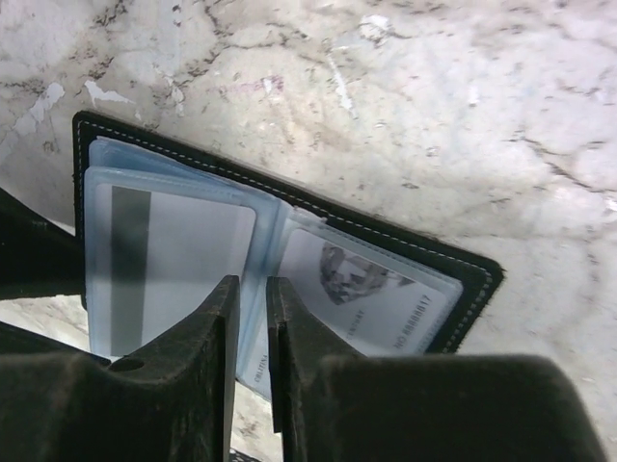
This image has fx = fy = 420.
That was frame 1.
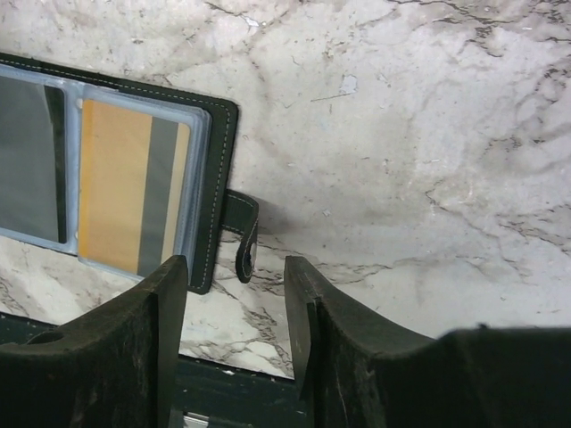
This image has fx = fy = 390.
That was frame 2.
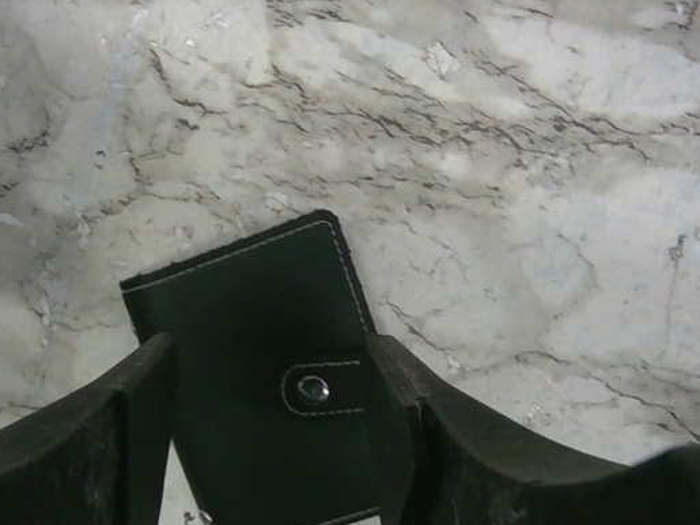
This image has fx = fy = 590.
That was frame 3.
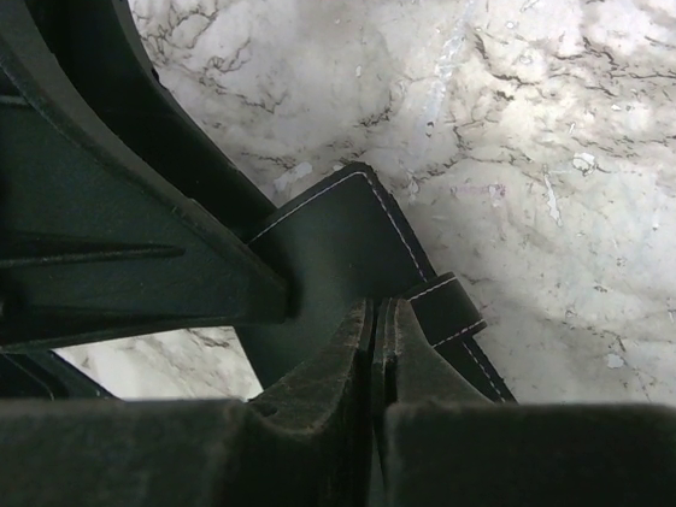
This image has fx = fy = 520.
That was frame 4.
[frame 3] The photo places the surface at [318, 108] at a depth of 7 inches.
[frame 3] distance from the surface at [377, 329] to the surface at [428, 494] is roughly 5 inches
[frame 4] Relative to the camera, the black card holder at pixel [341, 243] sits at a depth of 6 inches.
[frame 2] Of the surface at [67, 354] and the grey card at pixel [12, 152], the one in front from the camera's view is the surface at [67, 354].
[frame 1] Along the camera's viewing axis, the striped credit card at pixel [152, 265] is 6 inches out.
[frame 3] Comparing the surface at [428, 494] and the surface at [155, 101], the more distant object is the surface at [155, 101].
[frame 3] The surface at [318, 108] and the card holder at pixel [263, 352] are 3 inches apart.
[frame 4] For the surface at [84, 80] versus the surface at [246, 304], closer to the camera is the surface at [246, 304].
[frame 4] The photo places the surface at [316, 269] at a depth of 6 inches.
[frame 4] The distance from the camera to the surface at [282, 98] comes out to 9 inches.
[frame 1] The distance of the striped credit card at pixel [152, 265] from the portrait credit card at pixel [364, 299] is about 3 inches.
